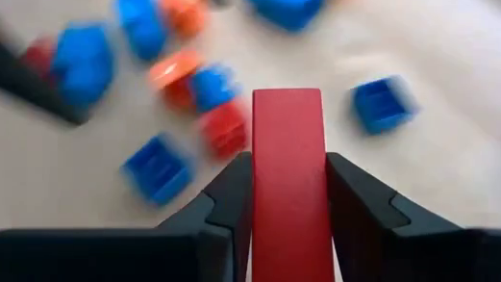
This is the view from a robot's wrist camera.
Question: Suppose a straight sweep across the picture passes the red block at x=292, y=247 and then the blue cube at x=158, y=169. Does it end on the right or left side?
Answer: left

Question: Viewed in portrait after an anticlockwise quarter-turn, does the blue cube at x=158, y=169 lie toward the top or bottom?
Answer: bottom

Question: A rope from the camera is just long enough to reach the red block at x=292, y=247. Would it reach the blue cube at x=158, y=169 too?
Answer: no

